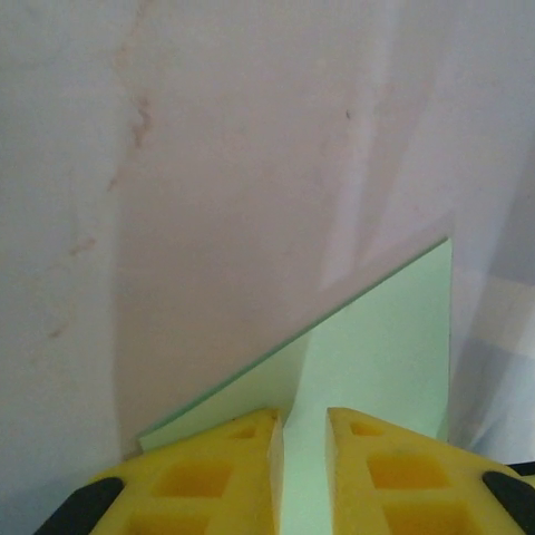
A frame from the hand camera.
Question: sideways and vertical correction to aim the gripper at the sheet located at (383, 346)?
(a) right 1 inch; up 0 inches
(b) left 1 inch; up 0 inches
Answer: a

Question: What forward distance along the approach axis separates the fingertips from the sheet located at (383, 346)? Round it.
Answer: 1 inch.

